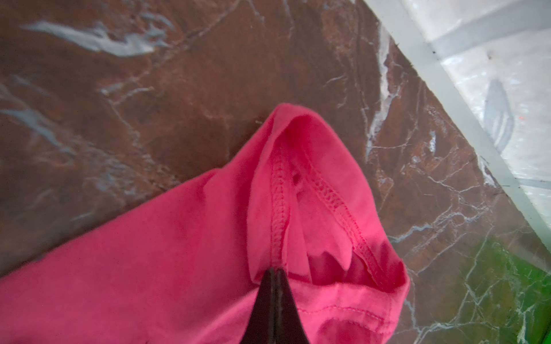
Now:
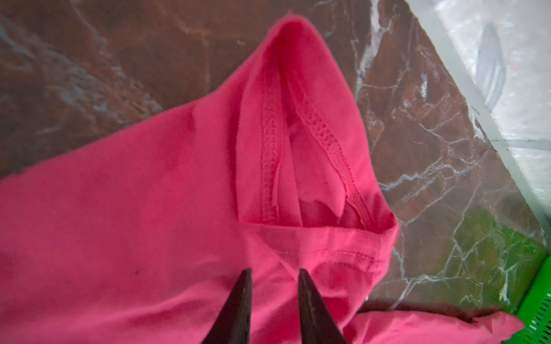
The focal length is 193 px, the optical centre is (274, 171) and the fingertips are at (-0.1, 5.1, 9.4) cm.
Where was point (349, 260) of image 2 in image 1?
[358, 318]
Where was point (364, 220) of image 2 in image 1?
[372, 269]
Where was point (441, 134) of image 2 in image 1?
[450, 184]
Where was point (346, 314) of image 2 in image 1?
out of view
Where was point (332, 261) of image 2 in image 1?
[340, 318]
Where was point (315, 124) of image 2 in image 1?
[322, 190]
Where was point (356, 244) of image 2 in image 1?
[366, 302]
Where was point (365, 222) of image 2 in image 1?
[372, 271]
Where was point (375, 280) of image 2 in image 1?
[385, 340]
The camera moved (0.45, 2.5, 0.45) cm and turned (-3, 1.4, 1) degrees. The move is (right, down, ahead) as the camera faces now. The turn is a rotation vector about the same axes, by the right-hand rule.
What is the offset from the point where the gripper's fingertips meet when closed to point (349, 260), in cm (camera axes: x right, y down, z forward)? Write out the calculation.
Same point in image 1: (358, 318)
Lens distortion: small, but non-square pixels can throw off triangulation
Depth by eye ~ 11.6 cm
Right of the camera ~ 4.5 cm
Down from the camera ~ 5.0 cm
From the fingertips = (right, down, depth) - fingertips = (4.5, 5.0, 11.6) - (-0.1, 5.1, 9.4) = (4.6, -0.1, 2.2) cm
Between the fingers? no
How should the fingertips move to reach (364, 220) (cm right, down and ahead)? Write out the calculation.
Same point in image 1: (372, 269)
Lens distortion: small, but non-square pixels can throw off triangulation
Depth by eye ~ 11.5 cm
Right of the camera = (x - centre x) * depth / focal length = (364 - 274) * 11.5 / 193 = 5.4 cm
Down from the camera = (y - centre y) * depth / focal length = (220 - 171) * 11.5 / 193 = 2.9 cm
From the fingertips = (right, down, depth) - fingertips = (5.4, 2.9, 11.5) - (-0.1, 5.1, 9.4) = (5.5, -2.2, 2.1) cm
Between the fingers? no
